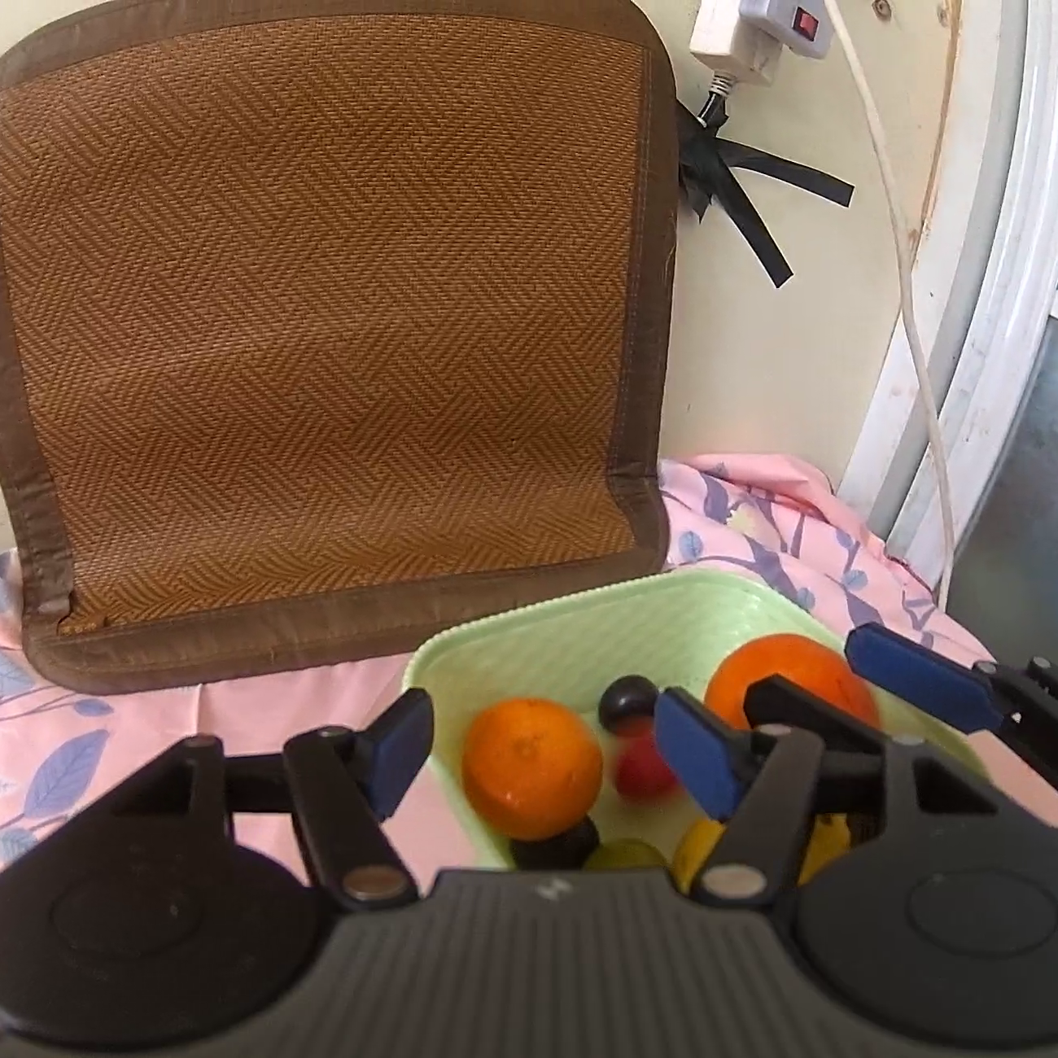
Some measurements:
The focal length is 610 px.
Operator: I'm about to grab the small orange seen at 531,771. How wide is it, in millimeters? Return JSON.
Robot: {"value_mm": 40}
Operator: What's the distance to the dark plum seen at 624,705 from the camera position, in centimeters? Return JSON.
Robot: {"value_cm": 23.5}
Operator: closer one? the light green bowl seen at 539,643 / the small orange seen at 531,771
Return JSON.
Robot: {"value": "small orange"}
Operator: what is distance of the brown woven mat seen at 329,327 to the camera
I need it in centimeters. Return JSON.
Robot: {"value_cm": 25.7}
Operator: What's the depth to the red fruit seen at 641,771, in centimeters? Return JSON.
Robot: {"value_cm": 20.7}
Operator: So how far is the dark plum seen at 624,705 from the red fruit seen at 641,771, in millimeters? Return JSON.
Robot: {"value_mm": 33}
